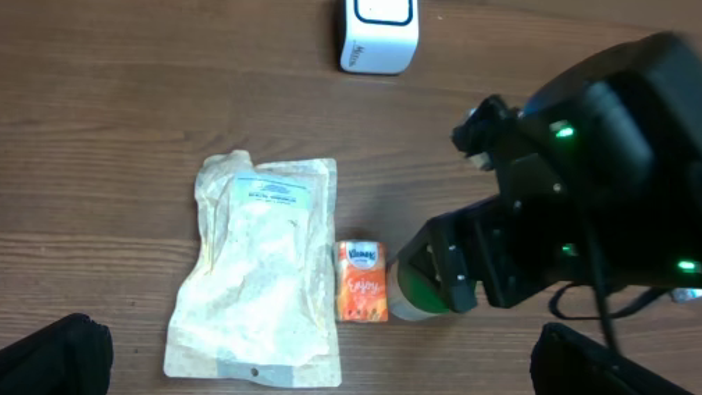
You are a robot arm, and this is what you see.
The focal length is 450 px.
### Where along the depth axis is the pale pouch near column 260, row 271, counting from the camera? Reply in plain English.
From the viewpoint of this photo, the pale pouch near column 260, row 271 is 41.7 centimeters away.

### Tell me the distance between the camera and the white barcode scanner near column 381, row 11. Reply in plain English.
Looking through the camera, the white barcode scanner near column 381, row 11 is about 52.1 centimeters away.

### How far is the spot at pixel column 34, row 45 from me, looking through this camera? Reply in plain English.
The spot at pixel column 34, row 45 has a depth from the camera of 46.7 centimeters.

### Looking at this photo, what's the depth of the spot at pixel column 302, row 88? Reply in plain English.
The depth of the spot at pixel column 302, row 88 is 53.8 centimeters.

